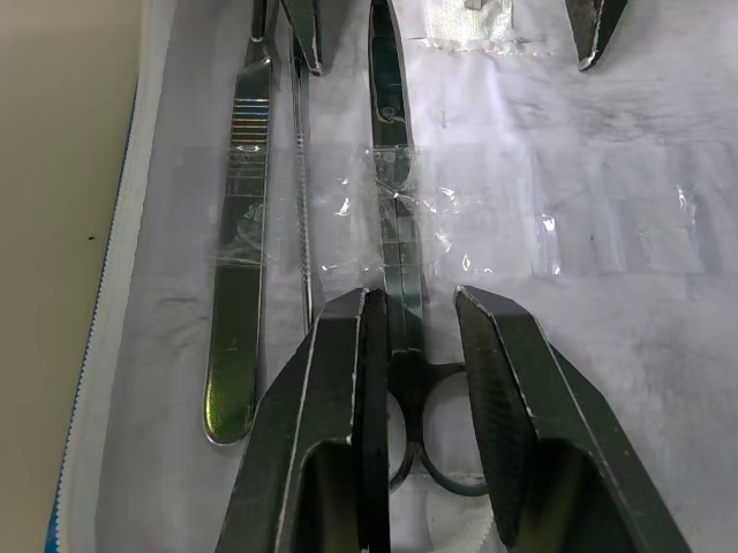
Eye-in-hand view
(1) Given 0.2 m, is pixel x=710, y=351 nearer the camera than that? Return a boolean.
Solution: True
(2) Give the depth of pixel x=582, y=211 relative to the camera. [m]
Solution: It's roughly 0.106 m from the lens.
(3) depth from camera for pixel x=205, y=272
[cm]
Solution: It's 10.0 cm away.
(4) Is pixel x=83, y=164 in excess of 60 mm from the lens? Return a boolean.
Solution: True
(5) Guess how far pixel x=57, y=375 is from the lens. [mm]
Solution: Approximately 98 mm.
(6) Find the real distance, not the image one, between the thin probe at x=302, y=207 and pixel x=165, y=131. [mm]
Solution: Roughly 38 mm.
